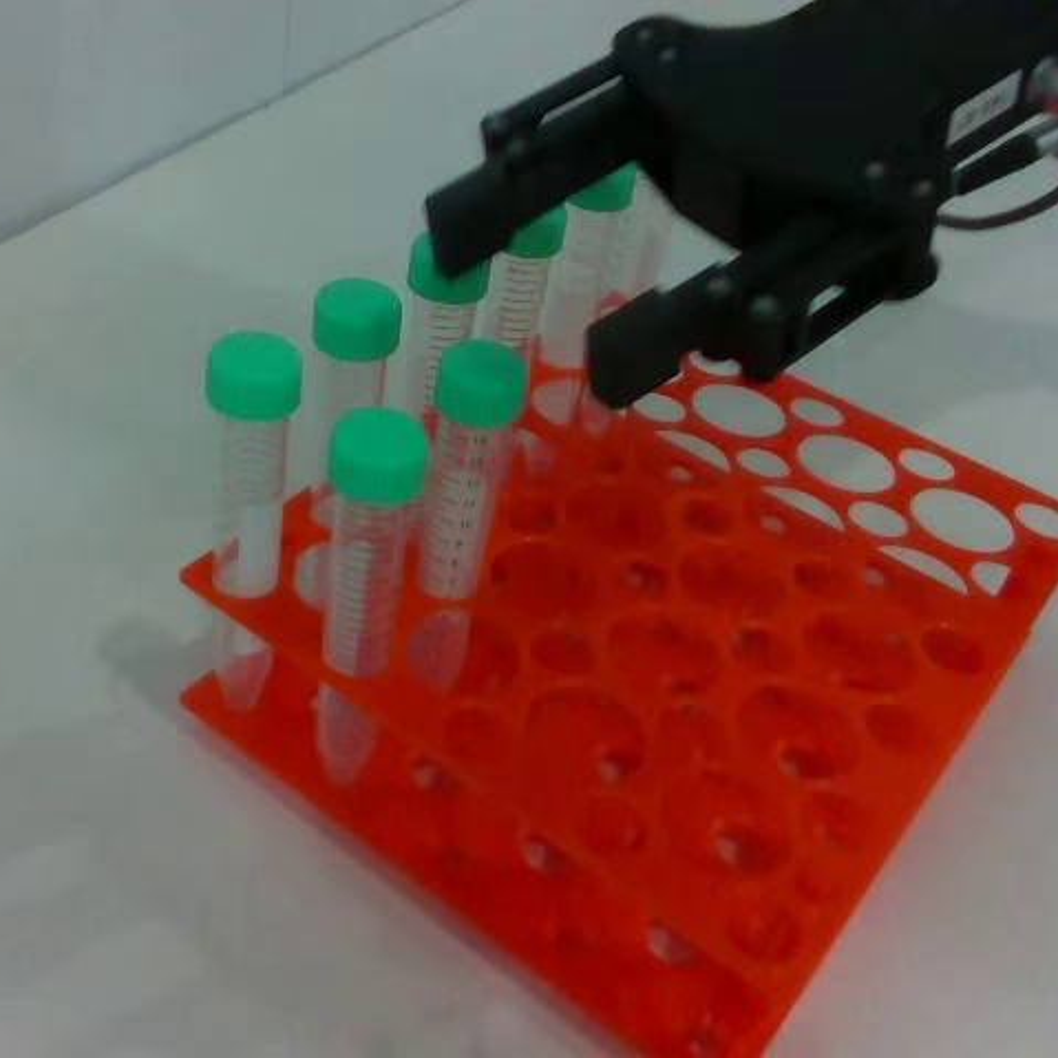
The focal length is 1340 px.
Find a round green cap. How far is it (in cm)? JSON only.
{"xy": [255, 367], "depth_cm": 27.5}
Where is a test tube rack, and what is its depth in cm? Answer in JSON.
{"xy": [756, 606], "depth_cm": 36.3}
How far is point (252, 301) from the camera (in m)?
0.514
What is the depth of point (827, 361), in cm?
53.3
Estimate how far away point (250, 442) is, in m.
0.286
